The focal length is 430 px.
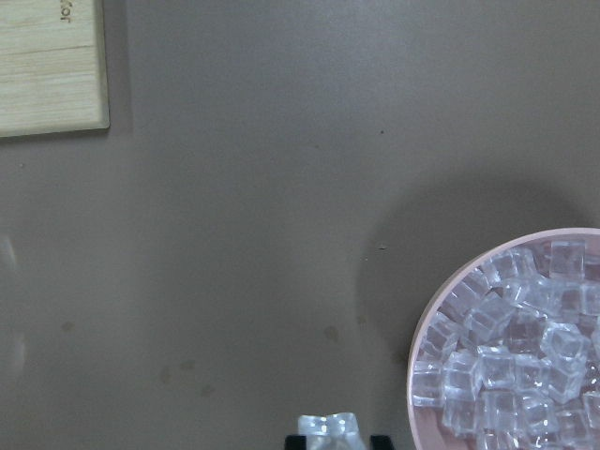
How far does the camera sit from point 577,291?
28.3cm

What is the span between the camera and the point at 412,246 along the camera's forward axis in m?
0.35

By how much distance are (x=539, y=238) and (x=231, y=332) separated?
24.2 cm

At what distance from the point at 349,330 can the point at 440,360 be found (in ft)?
0.28

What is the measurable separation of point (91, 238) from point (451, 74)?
331 mm

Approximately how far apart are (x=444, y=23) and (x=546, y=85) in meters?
0.10

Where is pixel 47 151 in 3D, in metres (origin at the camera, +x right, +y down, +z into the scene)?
(-0.219, -0.063, 0.374)

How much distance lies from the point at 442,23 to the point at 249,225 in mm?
229

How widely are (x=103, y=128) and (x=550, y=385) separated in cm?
39.0

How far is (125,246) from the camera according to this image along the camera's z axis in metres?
0.37

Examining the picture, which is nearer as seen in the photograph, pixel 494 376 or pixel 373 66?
pixel 494 376

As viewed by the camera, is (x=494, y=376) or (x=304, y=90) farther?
(x=304, y=90)

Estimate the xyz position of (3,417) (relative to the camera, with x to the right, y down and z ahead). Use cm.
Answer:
(-26.1, 17.0, 37.7)

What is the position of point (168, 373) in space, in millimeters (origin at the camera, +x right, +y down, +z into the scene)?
(-113, 128, 368)

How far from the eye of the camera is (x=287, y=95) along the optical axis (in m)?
0.36

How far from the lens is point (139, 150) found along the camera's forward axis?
0.37m

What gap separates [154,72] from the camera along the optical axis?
0.37 m

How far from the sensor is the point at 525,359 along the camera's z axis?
0.29m

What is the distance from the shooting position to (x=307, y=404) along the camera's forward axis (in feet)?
1.18

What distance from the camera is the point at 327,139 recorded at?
35.9cm
